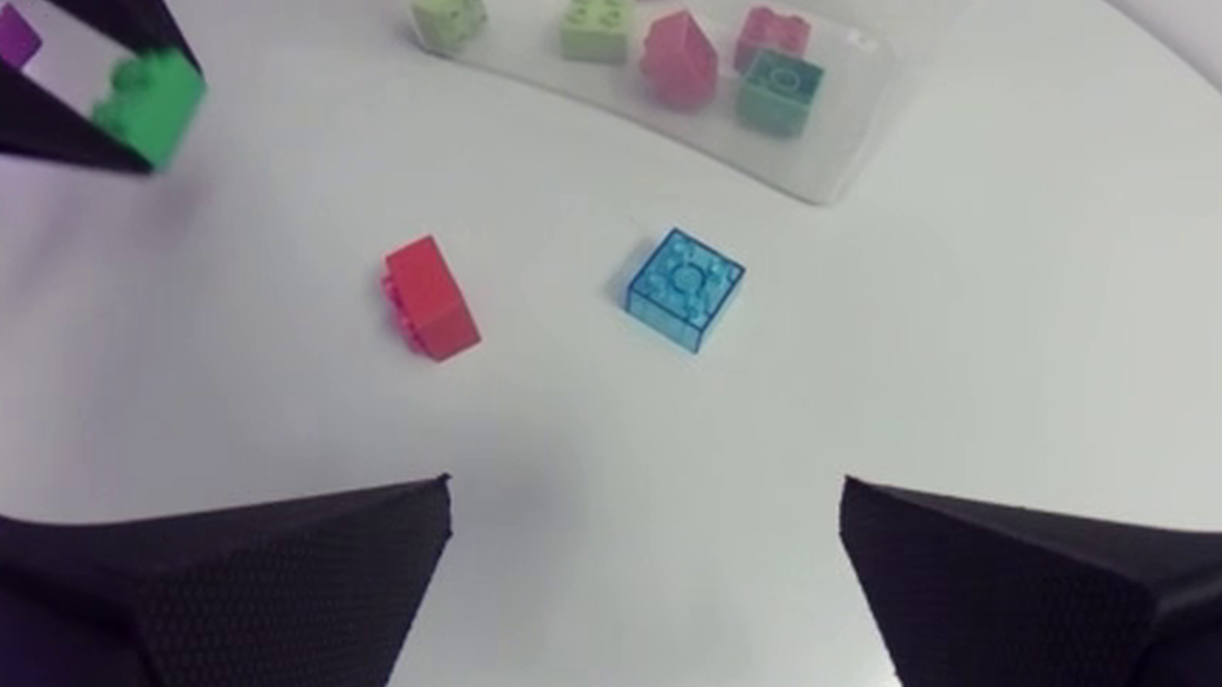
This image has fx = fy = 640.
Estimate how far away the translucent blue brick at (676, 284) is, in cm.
22.8
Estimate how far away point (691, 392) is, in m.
0.23
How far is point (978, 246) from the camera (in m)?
0.26
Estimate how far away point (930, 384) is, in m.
0.23
